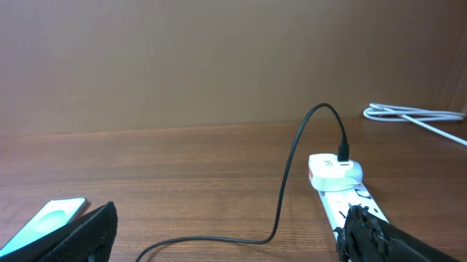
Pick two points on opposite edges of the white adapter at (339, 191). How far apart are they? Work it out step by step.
Physical span ≈ 6.1 cm
Opposite edges: (321, 200), (361, 182)
Span in the image = √((361 - 321)² + (200 - 182)²) = 44 px
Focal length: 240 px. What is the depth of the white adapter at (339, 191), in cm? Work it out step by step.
Distance from the camera = focal length × physical span / span in the image = 240 × 6.1 / 44 = 33.3 cm
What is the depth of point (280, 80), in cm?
58.4
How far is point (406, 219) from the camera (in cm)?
30.5
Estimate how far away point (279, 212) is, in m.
0.32
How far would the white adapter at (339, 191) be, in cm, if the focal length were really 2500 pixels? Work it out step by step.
Distance from the camera = focal length × physical span / span in the image = 2500 × 6.1 / 44 = 346.6 cm
